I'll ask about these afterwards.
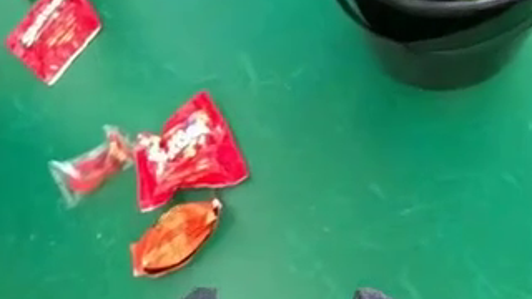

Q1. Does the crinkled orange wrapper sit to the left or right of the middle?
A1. left

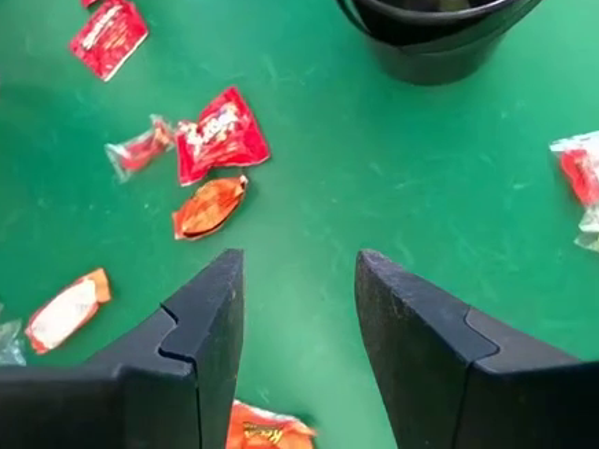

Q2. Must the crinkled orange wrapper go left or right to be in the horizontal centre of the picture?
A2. right

